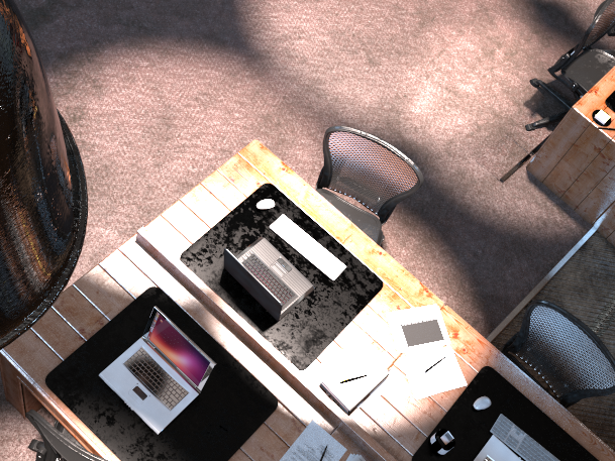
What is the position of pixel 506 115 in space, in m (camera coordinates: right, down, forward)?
(1.44, -0.83, 6.42)

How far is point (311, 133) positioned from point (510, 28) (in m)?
2.03

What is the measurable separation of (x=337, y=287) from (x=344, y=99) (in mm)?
1964

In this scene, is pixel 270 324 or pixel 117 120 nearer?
pixel 270 324

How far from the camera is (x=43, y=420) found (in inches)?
145

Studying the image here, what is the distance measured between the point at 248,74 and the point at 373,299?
217cm

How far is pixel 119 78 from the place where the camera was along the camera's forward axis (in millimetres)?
5848

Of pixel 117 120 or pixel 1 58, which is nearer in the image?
pixel 1 58

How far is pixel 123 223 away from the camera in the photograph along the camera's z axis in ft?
17.6

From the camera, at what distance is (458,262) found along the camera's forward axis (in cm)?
573

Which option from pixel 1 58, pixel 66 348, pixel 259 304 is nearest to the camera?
pixel 1 58

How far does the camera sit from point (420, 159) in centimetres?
606

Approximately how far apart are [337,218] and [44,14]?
2.63 meters

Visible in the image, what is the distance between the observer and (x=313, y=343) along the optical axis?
4439mm

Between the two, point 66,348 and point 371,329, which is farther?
point 371,329

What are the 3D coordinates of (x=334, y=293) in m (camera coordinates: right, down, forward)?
(0.14, 0.32, 4.59)

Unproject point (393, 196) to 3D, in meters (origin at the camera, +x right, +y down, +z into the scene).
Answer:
(0.48, -0.19, 4.94)

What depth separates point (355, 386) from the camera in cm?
433

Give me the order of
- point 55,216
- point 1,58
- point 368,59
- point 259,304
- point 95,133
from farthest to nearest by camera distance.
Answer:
point 368,59 > point 95,133 > point 259,304 > point 55,216 > point 1,58

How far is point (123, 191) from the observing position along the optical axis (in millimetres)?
5457

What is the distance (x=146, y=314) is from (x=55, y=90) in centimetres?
207

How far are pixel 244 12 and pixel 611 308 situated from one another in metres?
3.24

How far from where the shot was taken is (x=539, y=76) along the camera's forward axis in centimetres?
668
